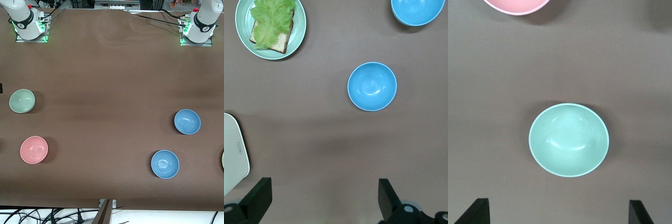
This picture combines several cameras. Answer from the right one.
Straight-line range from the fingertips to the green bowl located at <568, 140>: 291 millimeters.
